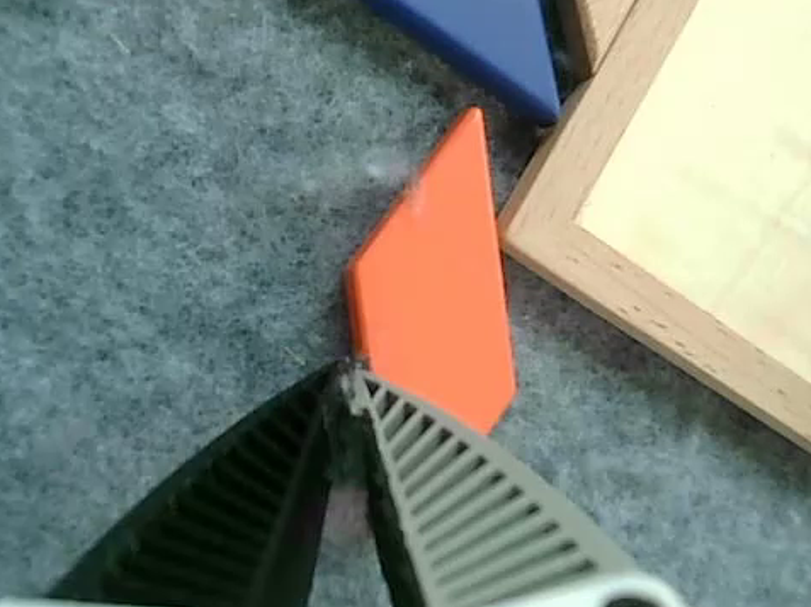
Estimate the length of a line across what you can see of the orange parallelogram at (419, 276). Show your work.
Physical size ≈ 2.6 cm
Opposite edges: (345, 286), (502, 267)
Size in pixels = √((502 - 345)² + (286 - 267)²) = 158 px
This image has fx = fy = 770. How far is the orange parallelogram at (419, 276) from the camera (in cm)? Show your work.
Depth = focal length × physical size / size in pixels = 770 × 2.6 / 158 = 12.7 cm
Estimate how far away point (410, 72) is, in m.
0.128
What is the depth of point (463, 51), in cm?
12.2
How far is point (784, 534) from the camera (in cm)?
14.8
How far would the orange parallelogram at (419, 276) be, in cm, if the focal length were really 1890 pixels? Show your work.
Depth = focal length × physical size / size in pixels = 1890 × 2.6 / 158 = 31.1 cm
